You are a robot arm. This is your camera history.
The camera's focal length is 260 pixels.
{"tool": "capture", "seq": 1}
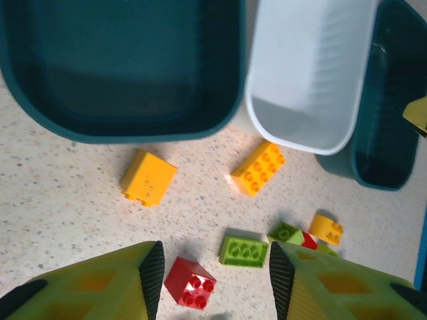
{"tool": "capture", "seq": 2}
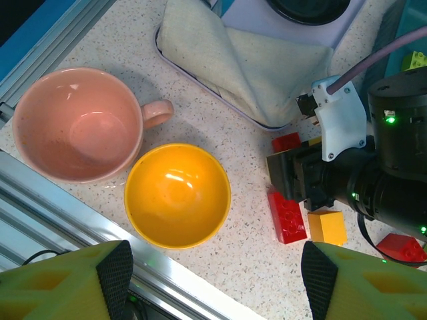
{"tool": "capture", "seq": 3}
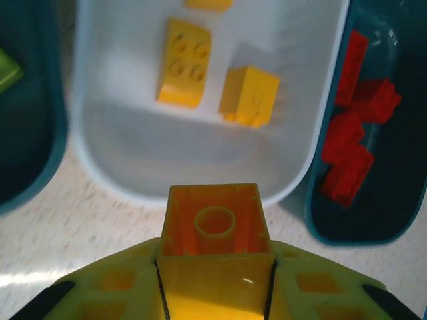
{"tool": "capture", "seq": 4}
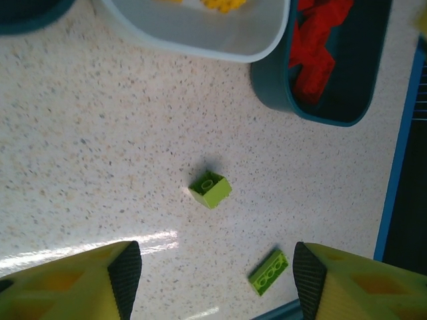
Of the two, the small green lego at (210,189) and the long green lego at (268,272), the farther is the long green lego.
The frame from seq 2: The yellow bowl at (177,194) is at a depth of 31.6 centimetres.
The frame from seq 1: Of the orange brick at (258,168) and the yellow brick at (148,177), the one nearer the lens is the yellow brick.
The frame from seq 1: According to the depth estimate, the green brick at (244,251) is 31.3 centimetres from the camera.
